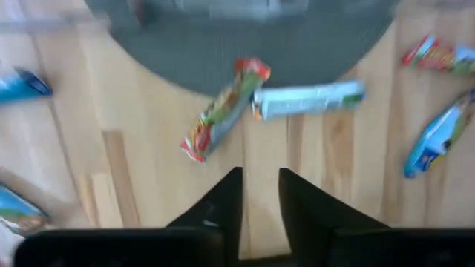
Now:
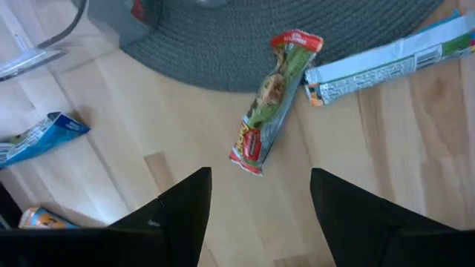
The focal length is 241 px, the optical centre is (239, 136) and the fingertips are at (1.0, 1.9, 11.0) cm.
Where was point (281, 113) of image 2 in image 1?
[230, 119]
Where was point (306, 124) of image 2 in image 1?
[247, 131]
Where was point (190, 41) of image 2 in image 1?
[171, 45]
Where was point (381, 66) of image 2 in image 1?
[305, 100]
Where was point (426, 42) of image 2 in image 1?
[334, 92]
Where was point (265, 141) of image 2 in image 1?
[214, 138]
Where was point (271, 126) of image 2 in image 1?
[220, 127]
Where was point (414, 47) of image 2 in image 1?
[327, 93]
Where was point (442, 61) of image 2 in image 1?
[342, 107]
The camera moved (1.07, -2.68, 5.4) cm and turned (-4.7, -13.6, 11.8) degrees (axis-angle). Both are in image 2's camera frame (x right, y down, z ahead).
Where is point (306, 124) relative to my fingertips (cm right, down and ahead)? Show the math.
In image 1: (247, 131)
Lens distortion: small
Corrected for the turn = (247, 131) rotated by (4.7, 13.6, -11.8) degrees = (302, 103)
Parallax in y = 103 - 124 = -21 px
Pixels from centre = 103 - 136 = -33 px
Depth = (focal length * move down - pixels from centre * move ahead) / parallax = (241 * (-2.68) - (-33) * 5.4) / (-21) = (-645.88 - (-178.2)) / (-21) = -467.68 / (-21) = 22.3 cm
Right of the camera = (x - centre x) * depth / focal length = (306 - 239) * 22.3 / 241 = 6.2 cm
Down from the camera = (y - centre y) * depth / focal length = (124 - 136) * 22.3 / 241 = -1.1 cm
From the fingertips = (right, down, depth) - fingertips = (6.2, -1.1, 22.3) - (1.0, 1.9, 11.0) = (5.2, -3.0, 11.3) cm
Would the fingertips close on that exact spot? no
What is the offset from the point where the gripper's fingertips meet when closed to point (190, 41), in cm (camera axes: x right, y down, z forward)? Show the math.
In image 1: (171, 45)
Lens distortion: small
Corrected for the turn = (171, 45) rotated by (4.7, 13.6, -11.8) degrees = (210, 37)
Parallax in x = 210 - 190 = 20 px
Pixels from centre = 210 - 239 = -29 px
Depth = (focal length * move right - pixels from centre * move ahead) / parallax = (241 * 1.07 - (-29) * 5.4) / 20 = (257.87 - (-156.6)) / 20 = 414.47 / 20 = 20.7 cm
Right of the camera = (x - centre x) * depth / focal length = (190 - 239) * 20.7 / 241 = -4.2 cm
Down from the camera = (y - centre y) * depth / focal length = (41 - 136) * 20.7 / 241 = -8.2 cm
From the fingertips = (right, down, depth) - fingertips = (-4.2, -8.2, 20.7) - (1.0, 1.9, 11.0) = (-5.2, -10.1, 9.7) cm
Would the fingertips close on that exact spot? no
